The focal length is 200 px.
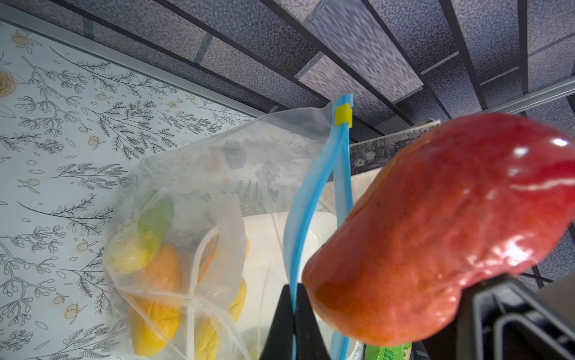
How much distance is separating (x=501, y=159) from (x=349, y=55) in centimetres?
42.4

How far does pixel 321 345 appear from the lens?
0.06m

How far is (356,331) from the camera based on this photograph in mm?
80

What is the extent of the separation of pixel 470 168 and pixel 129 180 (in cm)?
38.2

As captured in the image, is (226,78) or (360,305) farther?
(226,78)

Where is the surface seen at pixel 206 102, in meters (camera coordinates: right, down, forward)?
(-0.175, -0.148, 0.419)

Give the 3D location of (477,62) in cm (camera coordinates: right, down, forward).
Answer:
(42.3, -24.5, 45.6)

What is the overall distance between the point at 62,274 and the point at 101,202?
0.277ft

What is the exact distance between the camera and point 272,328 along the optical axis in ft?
0.22

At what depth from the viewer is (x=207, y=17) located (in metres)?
0.32

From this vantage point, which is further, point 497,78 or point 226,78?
point 497,78

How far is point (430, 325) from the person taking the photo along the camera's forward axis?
7.4 centimetres

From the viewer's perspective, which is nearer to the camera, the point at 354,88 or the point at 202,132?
the point at 202,132

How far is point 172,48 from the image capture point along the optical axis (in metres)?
0.36

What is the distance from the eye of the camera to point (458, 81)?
1.662ft

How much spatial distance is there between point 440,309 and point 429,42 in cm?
49.2

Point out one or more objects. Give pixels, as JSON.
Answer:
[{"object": "blue zipper", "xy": [311, 199]}, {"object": "clear zip-top bag", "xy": [218, 174]}]

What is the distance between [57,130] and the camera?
26.5cm
